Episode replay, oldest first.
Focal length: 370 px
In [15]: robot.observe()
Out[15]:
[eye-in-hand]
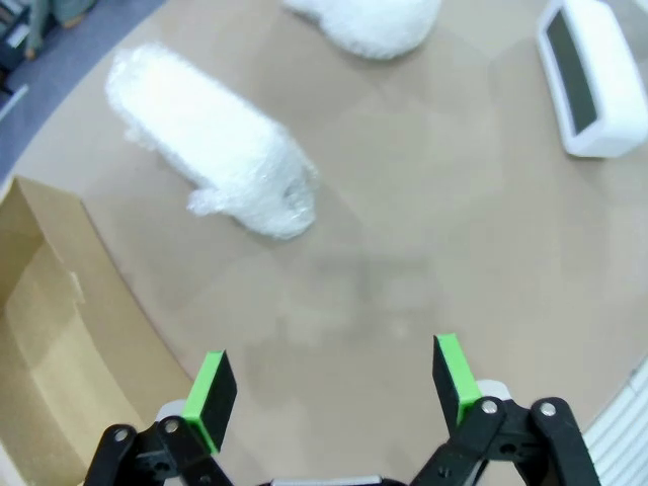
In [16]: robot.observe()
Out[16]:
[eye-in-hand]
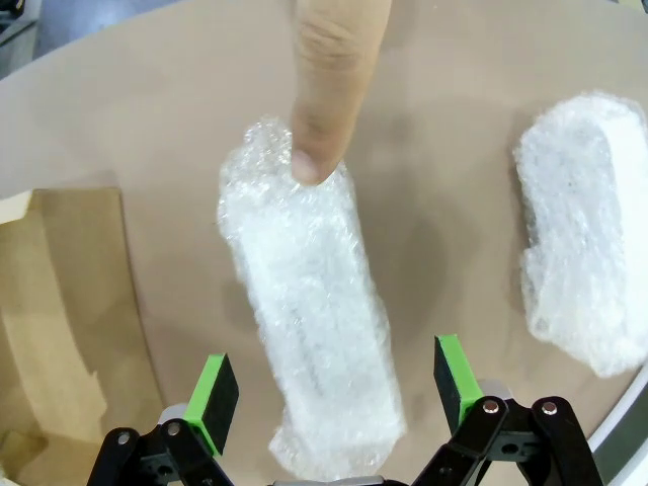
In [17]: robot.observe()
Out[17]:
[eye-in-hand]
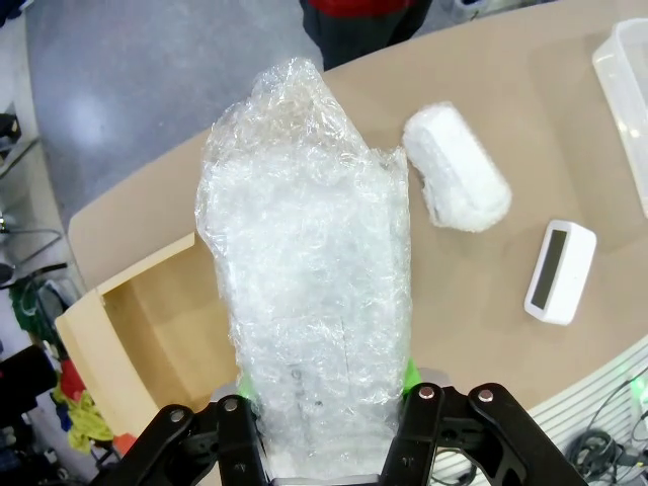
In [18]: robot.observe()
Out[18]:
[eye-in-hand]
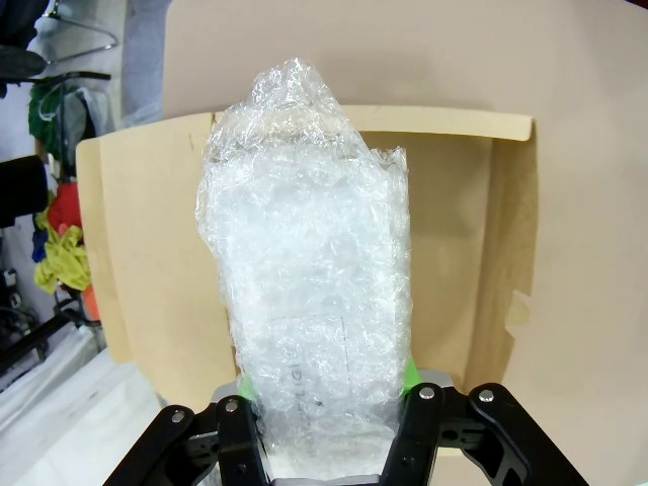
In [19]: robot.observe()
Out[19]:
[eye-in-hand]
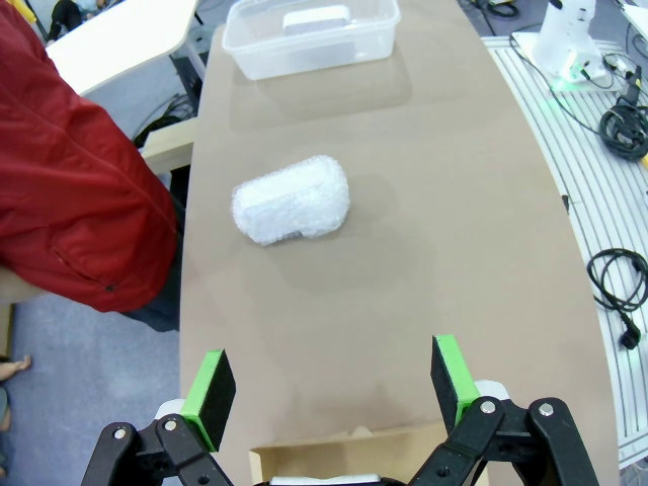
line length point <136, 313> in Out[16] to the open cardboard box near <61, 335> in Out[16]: 4 inches.
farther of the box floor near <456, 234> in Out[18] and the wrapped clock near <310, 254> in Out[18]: The box floor.
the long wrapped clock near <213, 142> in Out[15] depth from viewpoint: 8 inches.
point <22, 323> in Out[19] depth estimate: 66 inches.
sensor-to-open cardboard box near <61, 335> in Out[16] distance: 10 inches.
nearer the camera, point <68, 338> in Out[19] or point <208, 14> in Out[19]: Point <68, 338> in Out[19].
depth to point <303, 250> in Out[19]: 21 inches.
